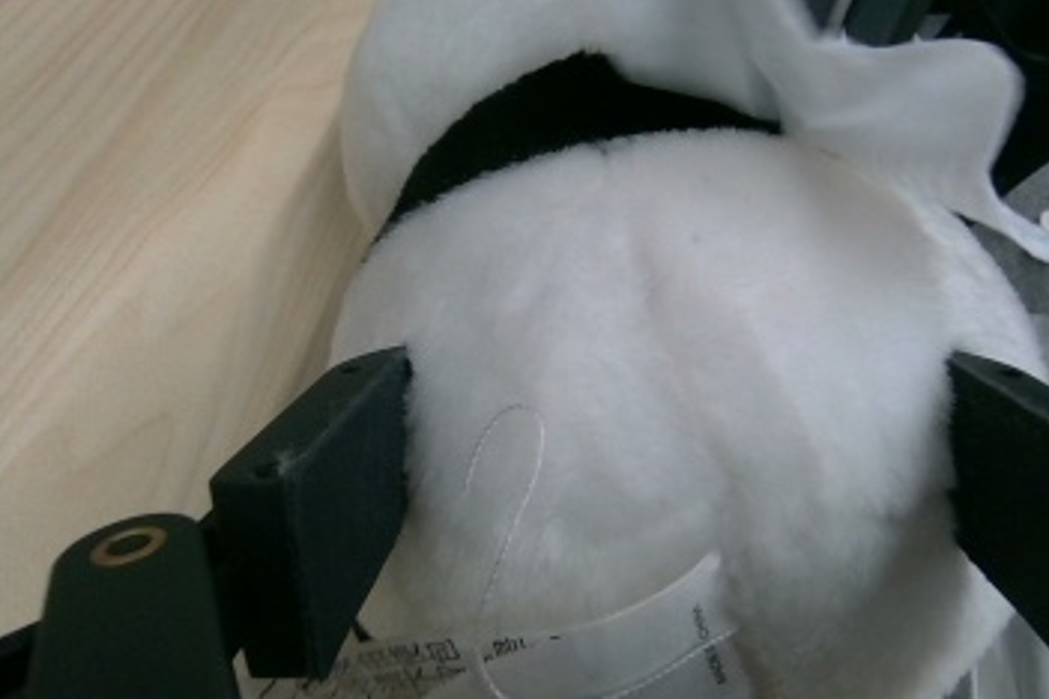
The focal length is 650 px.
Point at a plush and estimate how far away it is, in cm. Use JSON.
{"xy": [682, 303], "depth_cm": 8.6}
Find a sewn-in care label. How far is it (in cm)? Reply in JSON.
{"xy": [655, 652], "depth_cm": 7.8}
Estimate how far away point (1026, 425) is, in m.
0.076
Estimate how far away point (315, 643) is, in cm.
6.8
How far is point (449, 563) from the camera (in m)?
0.085
